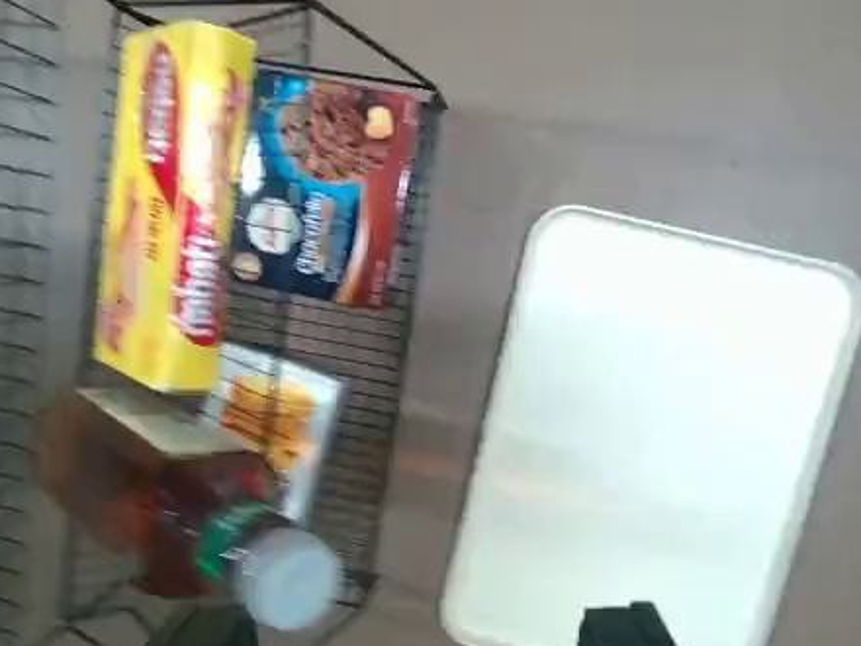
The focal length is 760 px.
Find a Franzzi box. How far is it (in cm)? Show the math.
Position in the image: (184, 81)
Endpoints: (150, 387), (192, 21)
Apparent span = sqrt((192 - 150)^2 + (387 - 21)^2) = 368 px
Physical span: about 19.5 cm
Distance from the camera = focal length * physical span / apparent span = 760 * 19.5 / 368 = 40.3 cm
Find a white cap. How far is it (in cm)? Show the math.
Position in the image: (290, 570)
Endpoints: (251, 543), (322, 613)
Apparent span = sqrt((322 - 251)^2 + (613 - 543)^2) = 100 px
Physical span: about 4.3 cm
Distance from the camera = focal length * physical span / apparent span = 760 * 4.3 / 100 = 32.7 cm
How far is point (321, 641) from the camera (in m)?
0.668
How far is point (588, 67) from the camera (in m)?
0.585
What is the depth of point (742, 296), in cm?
59.8
